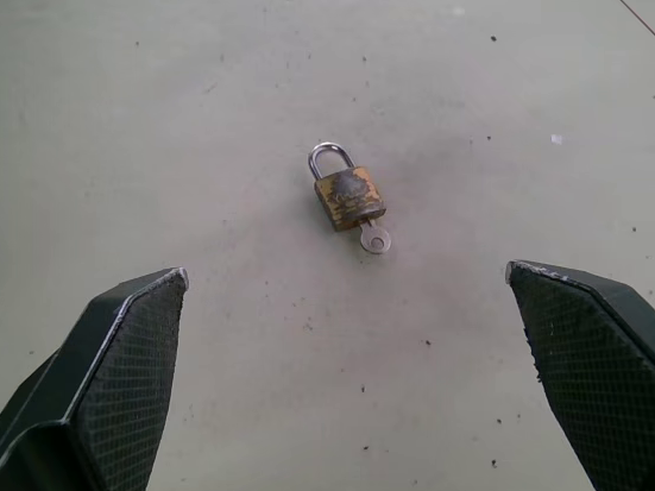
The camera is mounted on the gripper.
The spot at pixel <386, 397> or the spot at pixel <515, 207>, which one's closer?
the spot at pixel <386, 397>
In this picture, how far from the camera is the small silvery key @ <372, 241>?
Around 204 mm.
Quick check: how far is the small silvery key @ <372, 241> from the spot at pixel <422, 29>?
Just about 143 mm.
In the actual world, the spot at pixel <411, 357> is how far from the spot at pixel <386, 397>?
Estimated: 19 mm.
